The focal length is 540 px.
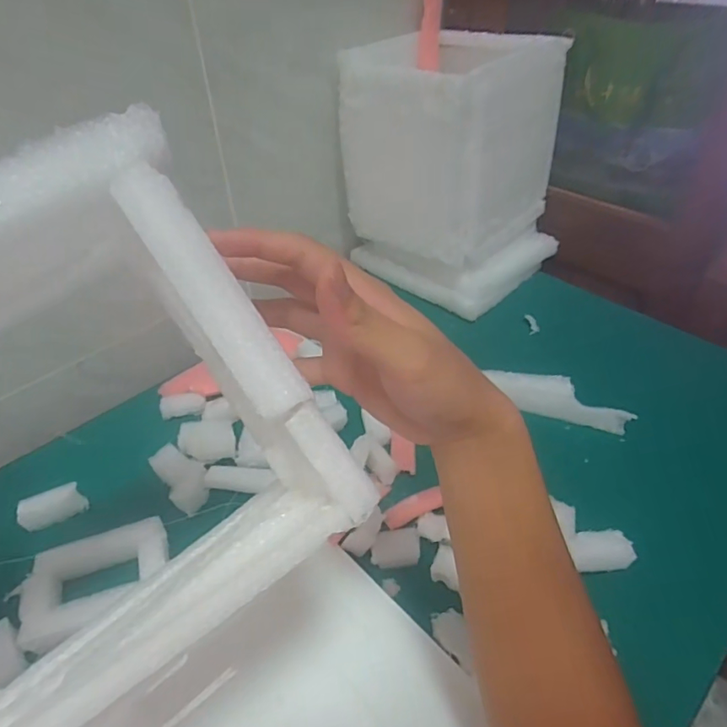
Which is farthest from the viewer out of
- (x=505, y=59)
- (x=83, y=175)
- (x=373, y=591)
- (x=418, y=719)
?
(x=505, y=59)

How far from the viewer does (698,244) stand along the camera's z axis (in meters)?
0.711

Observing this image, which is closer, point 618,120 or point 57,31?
point 57,31

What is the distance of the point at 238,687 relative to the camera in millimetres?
389

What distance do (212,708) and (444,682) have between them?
0.166 m

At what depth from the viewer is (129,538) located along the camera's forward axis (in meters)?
0.471

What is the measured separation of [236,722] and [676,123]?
84.4 centimetres

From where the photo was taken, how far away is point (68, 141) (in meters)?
0.198

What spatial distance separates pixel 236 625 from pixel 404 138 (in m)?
0.557

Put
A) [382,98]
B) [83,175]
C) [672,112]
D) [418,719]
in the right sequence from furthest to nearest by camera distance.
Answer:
[672,112] → [382,98] → [418,719] → [83,175]

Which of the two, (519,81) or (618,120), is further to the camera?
(618,120)

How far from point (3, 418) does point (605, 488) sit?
0.670m

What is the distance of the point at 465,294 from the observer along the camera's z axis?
0.731 metres

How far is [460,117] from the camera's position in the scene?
599 mm

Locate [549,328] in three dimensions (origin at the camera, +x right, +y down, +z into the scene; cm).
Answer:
(24.6, -4.6, 71.2)

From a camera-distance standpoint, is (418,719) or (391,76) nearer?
(418,719)

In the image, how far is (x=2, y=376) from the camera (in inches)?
22.96

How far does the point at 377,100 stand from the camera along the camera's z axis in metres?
0.660

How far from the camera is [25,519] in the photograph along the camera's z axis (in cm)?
50.5

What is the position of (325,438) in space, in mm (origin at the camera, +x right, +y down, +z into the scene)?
(-15, 29, 210)

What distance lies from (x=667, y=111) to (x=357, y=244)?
0.464 m

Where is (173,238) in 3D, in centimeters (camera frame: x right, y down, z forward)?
(-7.2, -4.7, 20.4)

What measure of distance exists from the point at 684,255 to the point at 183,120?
2.168ft
